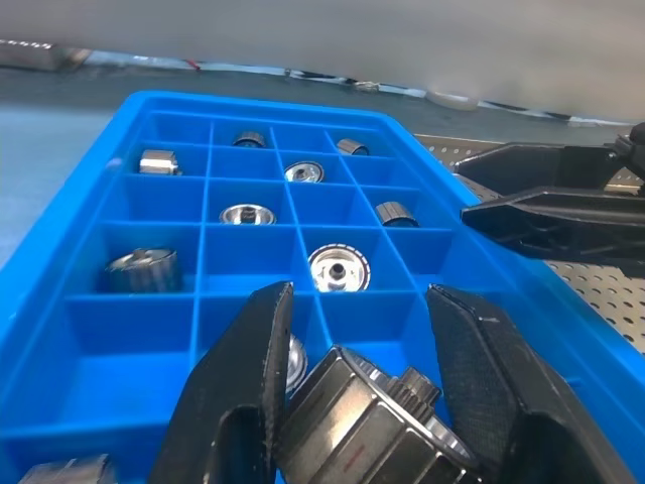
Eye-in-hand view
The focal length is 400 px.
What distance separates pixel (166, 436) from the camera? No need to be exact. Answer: 59 millimeters
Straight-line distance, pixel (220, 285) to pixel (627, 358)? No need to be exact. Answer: 188 millimeters
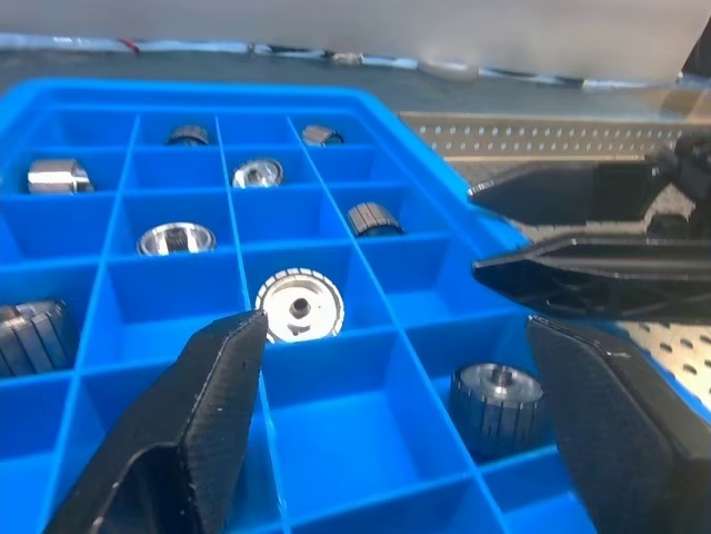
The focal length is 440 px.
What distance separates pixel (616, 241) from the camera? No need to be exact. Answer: 127 millimeters
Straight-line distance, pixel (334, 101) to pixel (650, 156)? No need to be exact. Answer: 222 millimeters
